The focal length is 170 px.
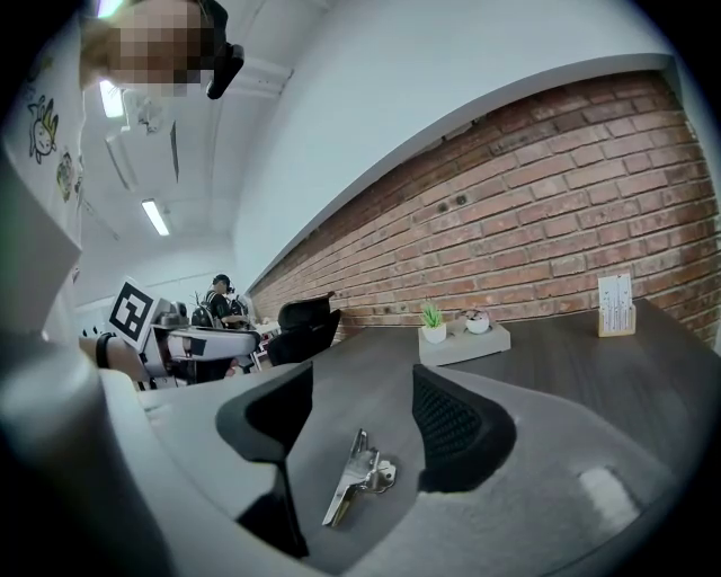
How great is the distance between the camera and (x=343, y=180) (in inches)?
26.27

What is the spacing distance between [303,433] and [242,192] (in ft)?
8.941

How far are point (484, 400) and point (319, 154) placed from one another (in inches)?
40.04

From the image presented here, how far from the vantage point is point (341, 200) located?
767 mm

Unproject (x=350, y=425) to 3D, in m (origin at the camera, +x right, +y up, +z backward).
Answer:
(-0.020, -0.282, -0.285)

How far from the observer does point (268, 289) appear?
89.13 inches

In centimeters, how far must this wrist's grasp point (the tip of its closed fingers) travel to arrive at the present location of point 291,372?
4.1

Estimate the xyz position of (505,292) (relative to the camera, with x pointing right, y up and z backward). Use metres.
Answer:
(0.466, -0.026, -0.456)

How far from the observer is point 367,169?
568 mm

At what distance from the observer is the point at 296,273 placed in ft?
4.858

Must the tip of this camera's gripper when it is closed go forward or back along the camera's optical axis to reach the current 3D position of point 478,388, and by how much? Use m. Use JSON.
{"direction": "back", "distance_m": 0.049}

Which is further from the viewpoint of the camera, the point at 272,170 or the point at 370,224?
the point at 272,170

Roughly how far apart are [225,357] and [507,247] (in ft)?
2.263

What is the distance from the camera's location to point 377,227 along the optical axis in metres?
0.758

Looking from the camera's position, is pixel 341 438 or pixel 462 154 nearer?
pixel 341 438

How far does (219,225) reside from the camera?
2.742m

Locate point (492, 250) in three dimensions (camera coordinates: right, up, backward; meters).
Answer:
(0.421, 0.108, -0.461)

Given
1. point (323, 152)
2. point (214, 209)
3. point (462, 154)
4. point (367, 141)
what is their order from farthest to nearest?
point (214, 209) → point (323, 152) → point (367, 141) → point (462, 154)

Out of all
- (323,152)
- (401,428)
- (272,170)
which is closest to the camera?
(401,428)

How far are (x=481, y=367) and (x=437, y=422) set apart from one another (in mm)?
381

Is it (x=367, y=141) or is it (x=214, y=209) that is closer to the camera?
(x=367, y=141)

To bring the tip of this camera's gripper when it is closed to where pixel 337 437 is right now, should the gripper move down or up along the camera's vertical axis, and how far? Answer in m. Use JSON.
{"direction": "down", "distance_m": 0.237}

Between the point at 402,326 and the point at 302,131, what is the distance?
1.241 meters

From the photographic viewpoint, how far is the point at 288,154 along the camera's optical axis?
3.078 ft

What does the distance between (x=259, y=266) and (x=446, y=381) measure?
215.5cm

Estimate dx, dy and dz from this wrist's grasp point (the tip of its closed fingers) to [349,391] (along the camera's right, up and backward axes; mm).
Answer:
(-22, -228, -298)

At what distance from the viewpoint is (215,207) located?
2261mm
